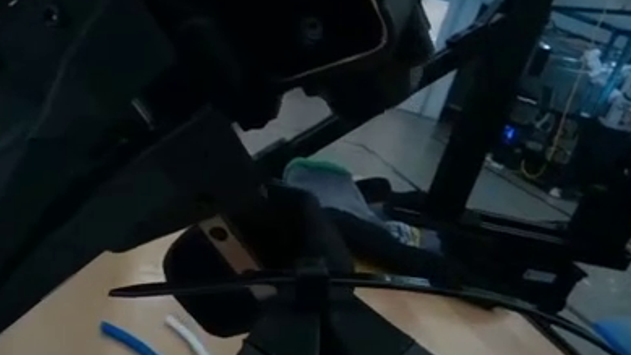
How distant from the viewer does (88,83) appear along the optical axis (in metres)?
0.113

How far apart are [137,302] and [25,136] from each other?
0.690ft

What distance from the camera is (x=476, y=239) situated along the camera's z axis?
540 millimetres

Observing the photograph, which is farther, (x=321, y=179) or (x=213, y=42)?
(x=321, y=179)

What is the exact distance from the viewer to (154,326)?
0.280m

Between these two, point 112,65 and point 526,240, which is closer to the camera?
point 112,65

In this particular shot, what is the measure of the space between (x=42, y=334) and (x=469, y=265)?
353 mm

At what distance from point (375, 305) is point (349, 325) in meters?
0.321

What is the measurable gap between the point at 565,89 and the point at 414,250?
171.31 inches

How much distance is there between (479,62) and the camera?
55.0 centimetres

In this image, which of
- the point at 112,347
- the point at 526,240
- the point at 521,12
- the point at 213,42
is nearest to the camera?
the point at 213,42

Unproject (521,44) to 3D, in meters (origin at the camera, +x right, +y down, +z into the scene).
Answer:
(0.201, -0.130, 0.541)

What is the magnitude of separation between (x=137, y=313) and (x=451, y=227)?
0.351 metres

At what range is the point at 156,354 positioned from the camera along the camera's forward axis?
10.00 inches

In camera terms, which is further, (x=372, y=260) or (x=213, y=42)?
(x=372, y=260)

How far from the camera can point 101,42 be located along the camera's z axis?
0.116 meters

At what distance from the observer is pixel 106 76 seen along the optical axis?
0.115m

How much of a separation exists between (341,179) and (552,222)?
370mm

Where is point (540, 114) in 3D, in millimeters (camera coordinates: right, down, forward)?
(1785, -496, 4369)

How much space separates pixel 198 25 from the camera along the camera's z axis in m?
0.132

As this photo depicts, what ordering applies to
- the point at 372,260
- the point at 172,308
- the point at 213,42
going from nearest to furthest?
1. the point at 213,42
2. the point at 172,308
3. the point at 372,260

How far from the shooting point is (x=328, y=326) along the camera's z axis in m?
0.083

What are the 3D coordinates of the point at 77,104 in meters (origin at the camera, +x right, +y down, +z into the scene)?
(-0.052, -0.016, 0.111)
